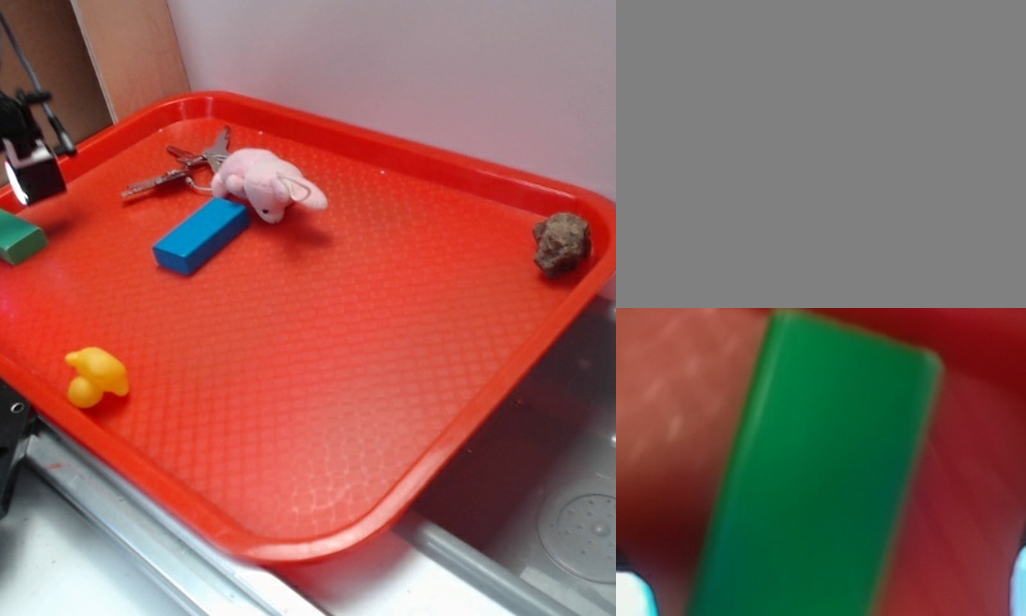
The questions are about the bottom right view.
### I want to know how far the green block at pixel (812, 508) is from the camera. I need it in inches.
3.2

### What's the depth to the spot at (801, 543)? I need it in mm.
83

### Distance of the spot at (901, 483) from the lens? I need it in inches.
3.3

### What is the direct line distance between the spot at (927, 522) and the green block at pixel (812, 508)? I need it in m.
0.029

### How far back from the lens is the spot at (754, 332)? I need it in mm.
93

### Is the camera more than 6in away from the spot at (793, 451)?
No

